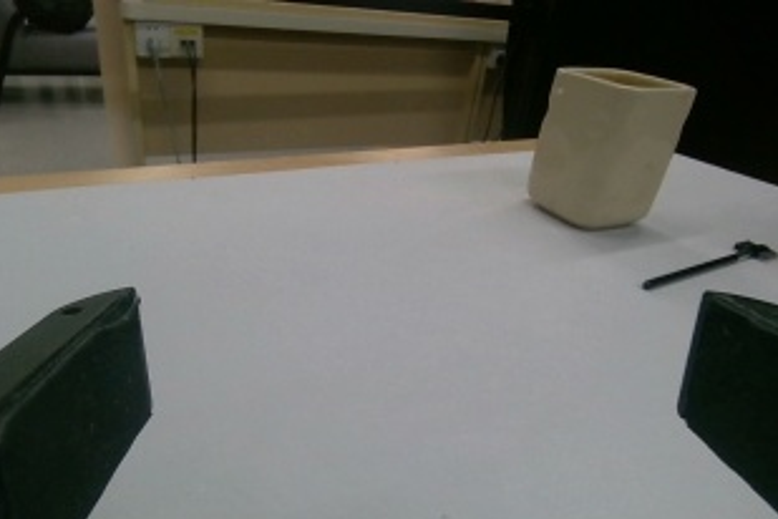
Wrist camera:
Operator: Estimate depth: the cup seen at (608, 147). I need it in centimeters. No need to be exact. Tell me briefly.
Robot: Along the camera's viewing axis, the cup seen at (608, 147) is 39 centimeters out.
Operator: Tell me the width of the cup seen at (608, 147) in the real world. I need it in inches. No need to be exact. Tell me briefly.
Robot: The width of the cup seen at (608, 147) is 4 inches.
